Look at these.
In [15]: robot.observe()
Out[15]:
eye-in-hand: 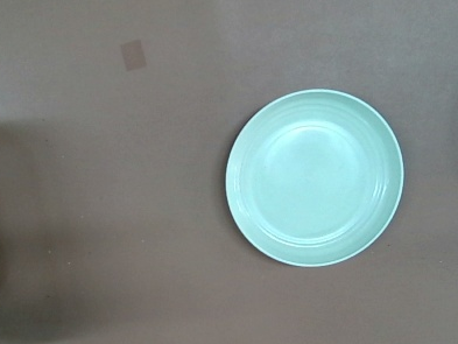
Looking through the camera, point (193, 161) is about 53.2 centimeters away.
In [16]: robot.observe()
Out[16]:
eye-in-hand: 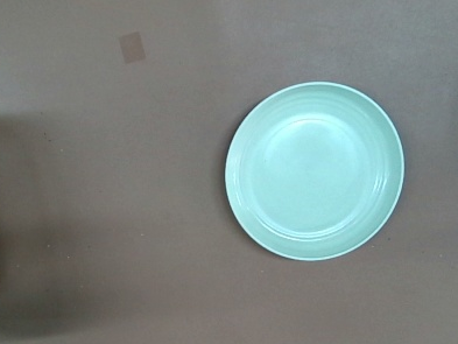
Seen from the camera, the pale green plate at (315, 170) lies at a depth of 53.3 centimeters.
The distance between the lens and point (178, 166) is 52.9 centimeters.
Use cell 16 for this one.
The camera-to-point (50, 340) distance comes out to 53.8 centimeters.
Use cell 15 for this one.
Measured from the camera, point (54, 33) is 51.0 centimeters away.
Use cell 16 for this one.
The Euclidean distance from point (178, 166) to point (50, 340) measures 27.5 centimeters.
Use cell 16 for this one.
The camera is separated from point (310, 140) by 52.9 centimeters.
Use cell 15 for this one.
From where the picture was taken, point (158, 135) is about 52.7 centimeters away.
